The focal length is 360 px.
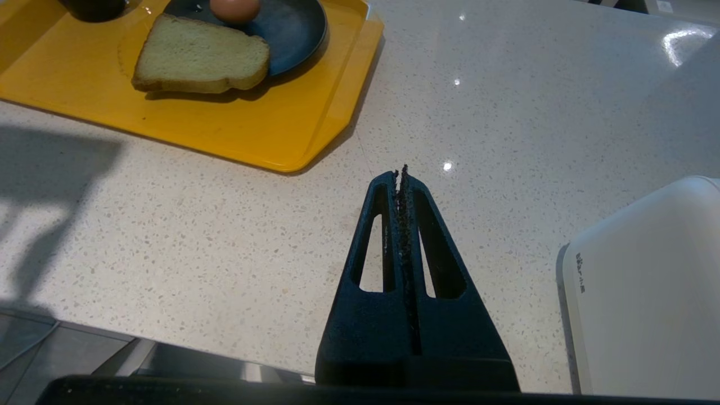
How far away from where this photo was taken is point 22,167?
33.8 cm

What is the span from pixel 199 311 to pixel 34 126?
0.876 feet

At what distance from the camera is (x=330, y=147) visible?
0.375 meters

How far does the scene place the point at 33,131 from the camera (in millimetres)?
359

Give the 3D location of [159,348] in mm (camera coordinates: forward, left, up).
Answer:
(294, 166, -119)

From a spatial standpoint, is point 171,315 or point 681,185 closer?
point 681,185

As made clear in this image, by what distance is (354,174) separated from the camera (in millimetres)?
362

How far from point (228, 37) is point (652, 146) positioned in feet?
1.629

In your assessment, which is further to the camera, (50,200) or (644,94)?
(644,94)

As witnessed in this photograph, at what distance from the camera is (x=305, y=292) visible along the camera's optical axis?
31.0 cm

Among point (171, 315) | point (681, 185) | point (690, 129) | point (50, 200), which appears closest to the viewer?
point (681, 185)

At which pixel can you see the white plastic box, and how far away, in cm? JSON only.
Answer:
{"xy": [647, 292], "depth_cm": 24.1}

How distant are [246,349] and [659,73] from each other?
0.586 metres

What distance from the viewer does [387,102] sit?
408mm

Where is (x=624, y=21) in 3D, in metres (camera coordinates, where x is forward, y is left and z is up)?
(0.496, -0.365, 0.253)

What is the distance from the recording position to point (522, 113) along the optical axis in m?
0.414

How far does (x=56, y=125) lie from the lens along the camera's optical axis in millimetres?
365

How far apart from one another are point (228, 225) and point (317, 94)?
7.27 inches
